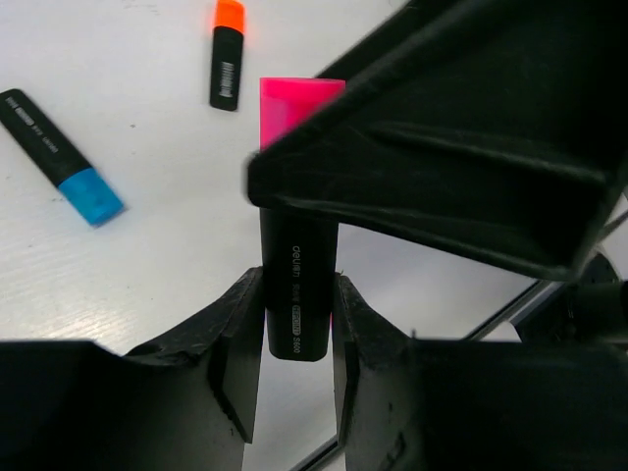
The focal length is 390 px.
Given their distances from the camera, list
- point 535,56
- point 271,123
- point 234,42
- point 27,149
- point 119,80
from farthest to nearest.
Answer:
point 234,42 → point 119,80 → point 27,149 → point 271,123 → point 535,56

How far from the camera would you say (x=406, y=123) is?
8.5 centimetres

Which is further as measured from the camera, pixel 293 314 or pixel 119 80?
pixel 119 80

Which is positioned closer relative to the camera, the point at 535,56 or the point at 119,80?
the point at 535,56

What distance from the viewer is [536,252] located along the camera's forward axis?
0.089 m

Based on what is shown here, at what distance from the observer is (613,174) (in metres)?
0.076

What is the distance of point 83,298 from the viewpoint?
0.810 ft

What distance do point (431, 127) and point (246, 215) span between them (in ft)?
0.783

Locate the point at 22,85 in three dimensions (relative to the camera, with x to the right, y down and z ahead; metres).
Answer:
(-0.203, -0.106, 0.265)

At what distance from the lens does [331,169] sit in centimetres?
9.2

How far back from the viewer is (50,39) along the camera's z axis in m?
0.281

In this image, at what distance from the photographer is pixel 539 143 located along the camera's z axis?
0.082m

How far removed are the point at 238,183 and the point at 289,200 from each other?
0.227 m

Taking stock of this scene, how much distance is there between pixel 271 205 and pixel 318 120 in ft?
0.080

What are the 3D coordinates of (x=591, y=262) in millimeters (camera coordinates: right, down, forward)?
(340, 29, 467)

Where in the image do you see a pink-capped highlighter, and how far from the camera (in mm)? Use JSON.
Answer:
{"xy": [294, 108], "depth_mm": 111}

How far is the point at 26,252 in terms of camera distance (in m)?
0.240

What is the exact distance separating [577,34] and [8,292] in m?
0.293
